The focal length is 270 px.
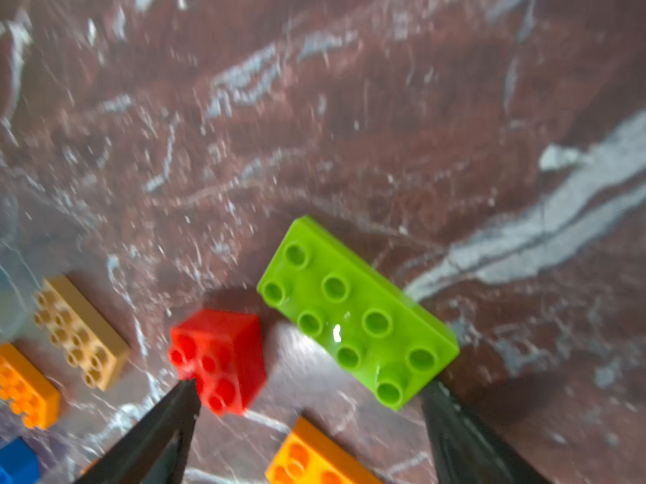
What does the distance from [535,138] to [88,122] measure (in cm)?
18.1

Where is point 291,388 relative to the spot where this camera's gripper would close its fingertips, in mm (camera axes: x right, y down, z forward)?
(-10, 11, 25)

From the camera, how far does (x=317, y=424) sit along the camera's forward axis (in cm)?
12.1

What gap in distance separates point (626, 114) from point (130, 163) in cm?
17.2

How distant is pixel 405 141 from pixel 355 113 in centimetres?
1.8

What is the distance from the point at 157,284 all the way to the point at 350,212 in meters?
0.106

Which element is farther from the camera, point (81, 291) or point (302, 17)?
point (81, 291)

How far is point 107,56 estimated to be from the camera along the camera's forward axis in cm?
11.4

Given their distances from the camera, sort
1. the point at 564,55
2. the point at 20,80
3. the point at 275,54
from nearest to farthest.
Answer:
the point at 564,55, the point at 275,54, the point at 20,80

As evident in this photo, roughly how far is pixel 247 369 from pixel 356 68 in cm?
11.1

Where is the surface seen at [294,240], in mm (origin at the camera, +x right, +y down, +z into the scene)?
(-10, -1, 91)

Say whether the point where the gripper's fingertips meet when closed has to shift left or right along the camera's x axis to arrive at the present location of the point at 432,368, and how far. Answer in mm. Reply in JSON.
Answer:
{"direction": "right", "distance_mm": 37}

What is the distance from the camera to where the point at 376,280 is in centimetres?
8.8

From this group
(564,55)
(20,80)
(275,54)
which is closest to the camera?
(564,55)

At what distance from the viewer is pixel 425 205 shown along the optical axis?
0.087 m

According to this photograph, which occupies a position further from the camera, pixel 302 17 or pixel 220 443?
pixel 220 443

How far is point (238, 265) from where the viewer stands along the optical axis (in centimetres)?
11.6

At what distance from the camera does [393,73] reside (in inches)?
3.23

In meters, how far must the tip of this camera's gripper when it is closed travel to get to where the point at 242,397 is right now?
0.031

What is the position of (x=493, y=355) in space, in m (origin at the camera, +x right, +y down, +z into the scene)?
(0.055, 0.034, 0.091)

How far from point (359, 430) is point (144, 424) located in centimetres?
8.1

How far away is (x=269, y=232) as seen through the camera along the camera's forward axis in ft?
0.352

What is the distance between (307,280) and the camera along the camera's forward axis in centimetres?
9.3

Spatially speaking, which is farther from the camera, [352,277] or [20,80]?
[20,80]

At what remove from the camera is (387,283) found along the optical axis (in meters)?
0.094

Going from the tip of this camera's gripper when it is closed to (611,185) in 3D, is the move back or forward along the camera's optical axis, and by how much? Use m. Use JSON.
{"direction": "back", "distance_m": 0.023}

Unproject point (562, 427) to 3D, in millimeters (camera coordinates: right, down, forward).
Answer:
(74, 54, 89)
